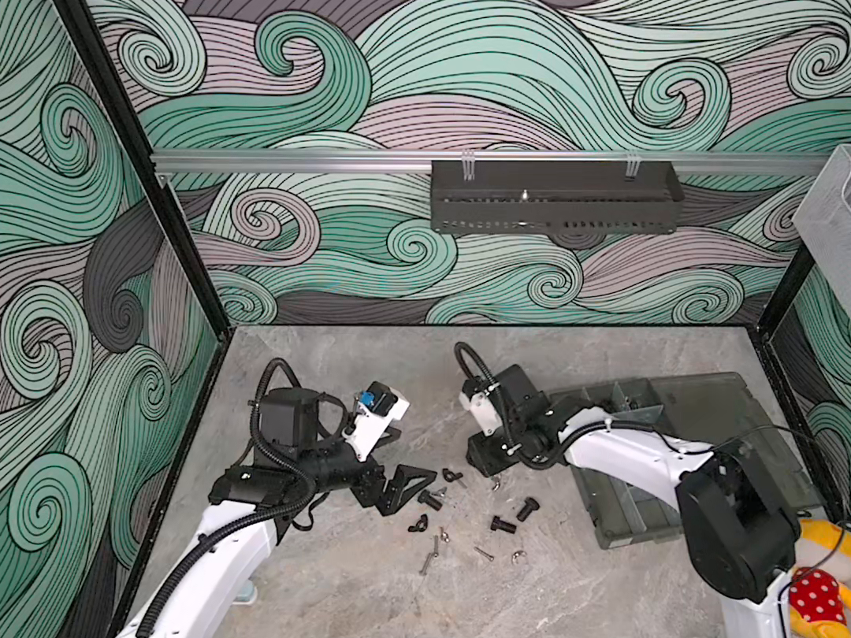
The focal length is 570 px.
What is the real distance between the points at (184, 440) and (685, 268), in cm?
105.5
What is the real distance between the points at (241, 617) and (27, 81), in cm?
77.9
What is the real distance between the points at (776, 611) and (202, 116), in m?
1.05
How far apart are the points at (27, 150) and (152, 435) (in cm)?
48.6
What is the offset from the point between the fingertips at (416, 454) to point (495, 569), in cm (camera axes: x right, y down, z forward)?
11.3, 19.5, 11.1
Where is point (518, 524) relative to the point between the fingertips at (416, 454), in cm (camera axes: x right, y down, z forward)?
15.4, 13.6, 15.6
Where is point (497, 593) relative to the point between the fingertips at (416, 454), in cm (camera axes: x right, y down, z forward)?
11.6, 22.3, 8.5
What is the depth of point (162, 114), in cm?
92.3
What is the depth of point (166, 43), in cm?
84.0
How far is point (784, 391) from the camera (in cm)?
119.6
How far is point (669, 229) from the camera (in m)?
0.92
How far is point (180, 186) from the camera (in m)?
1.02
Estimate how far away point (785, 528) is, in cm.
54.4
